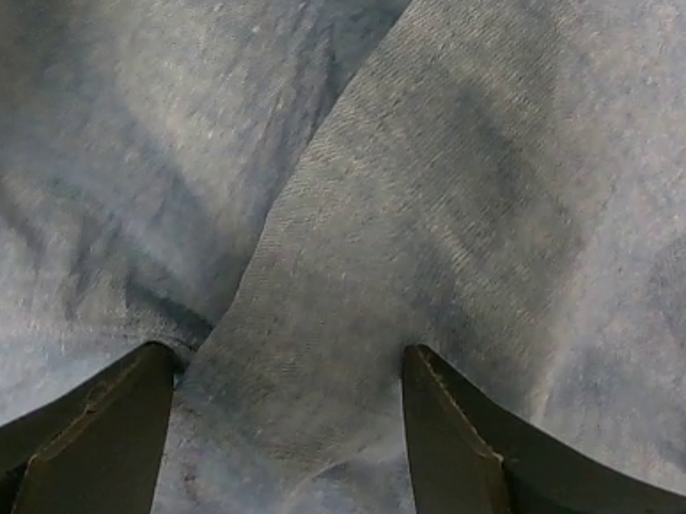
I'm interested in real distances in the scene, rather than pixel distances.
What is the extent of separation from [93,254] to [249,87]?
0.05 metres

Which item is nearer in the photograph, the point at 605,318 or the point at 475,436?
the point at 475,436

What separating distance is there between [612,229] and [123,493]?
10.7 centimetres

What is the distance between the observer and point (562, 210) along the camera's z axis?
0.461 ft

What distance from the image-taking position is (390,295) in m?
0.14

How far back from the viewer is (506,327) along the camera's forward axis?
5.82 inches

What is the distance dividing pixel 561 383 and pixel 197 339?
8.1 centimetres

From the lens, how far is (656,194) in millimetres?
146

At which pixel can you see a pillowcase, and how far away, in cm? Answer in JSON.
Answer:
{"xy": [580, 116], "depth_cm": 13.5}

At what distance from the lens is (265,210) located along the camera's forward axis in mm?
138

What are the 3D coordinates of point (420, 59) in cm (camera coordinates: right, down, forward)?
(1.4, -3.6, 12.8)

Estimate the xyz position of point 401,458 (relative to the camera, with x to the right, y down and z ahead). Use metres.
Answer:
(0.014, 0.047, 0.163)

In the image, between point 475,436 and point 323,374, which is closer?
point 475,436

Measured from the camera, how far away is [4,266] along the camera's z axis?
0.455ft

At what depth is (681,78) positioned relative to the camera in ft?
0.45

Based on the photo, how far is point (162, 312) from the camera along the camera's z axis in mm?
145

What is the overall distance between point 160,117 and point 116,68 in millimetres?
11
